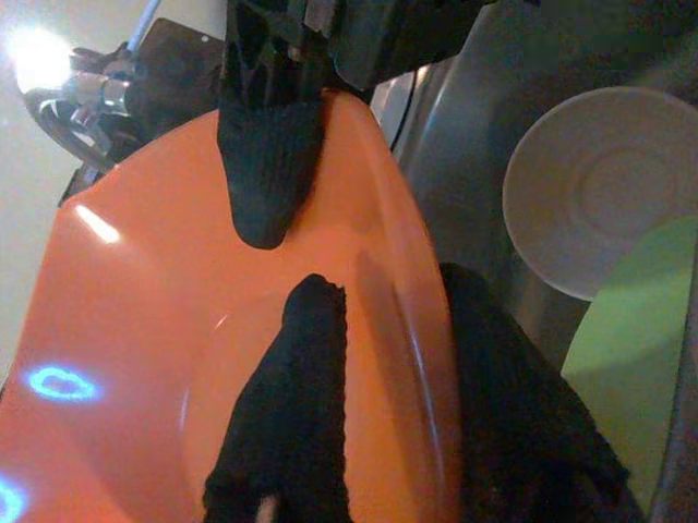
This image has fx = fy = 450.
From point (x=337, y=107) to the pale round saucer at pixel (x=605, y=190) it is 34.4 cm.
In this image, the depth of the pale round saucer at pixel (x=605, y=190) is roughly 37.7 cm.
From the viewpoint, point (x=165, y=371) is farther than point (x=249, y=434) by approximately 14.8 cm.
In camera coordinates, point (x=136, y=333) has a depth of 21.0 cm.
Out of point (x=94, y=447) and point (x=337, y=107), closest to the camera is point (x=337, y=107).
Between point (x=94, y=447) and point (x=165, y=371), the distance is 4.4 cm.
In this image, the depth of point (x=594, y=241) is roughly 38.4 cm.
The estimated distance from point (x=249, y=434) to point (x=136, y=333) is 17.3 cm.
